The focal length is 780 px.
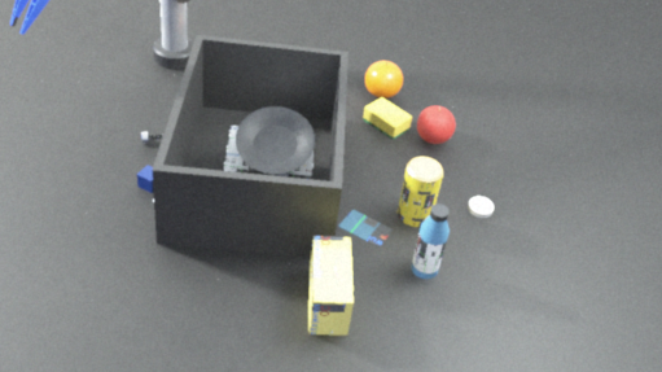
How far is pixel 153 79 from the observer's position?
5.573 feet

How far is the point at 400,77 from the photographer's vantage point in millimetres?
1699

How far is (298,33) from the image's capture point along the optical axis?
1.895 meters

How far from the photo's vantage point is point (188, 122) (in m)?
1.469

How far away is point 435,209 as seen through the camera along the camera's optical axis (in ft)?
4.198

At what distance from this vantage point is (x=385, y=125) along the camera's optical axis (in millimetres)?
1623

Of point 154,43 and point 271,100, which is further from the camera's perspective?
point 154,43

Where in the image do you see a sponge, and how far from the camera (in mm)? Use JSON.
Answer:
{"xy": [388, 118], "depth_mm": 1622}

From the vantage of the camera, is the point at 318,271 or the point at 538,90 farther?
the point at 538,90

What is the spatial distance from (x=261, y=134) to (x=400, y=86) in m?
0.411

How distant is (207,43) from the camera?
1534 mm

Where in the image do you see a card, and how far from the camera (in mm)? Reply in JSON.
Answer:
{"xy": [365, 227], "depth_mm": 1435}

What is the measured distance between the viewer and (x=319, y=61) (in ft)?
5.089

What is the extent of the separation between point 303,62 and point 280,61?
46 mm

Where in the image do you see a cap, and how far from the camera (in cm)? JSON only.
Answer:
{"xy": [481, 206], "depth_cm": 148.9}

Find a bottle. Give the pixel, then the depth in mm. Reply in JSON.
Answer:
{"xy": [432, 243], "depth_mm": 1298}

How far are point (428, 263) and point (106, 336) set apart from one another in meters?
0.525

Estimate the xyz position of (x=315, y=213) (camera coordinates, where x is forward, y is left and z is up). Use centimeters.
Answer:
(129.6, 2.5, -4.4)

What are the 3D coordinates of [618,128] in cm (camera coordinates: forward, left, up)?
(173.9, -65.4, 12.9)

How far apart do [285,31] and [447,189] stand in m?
0.627
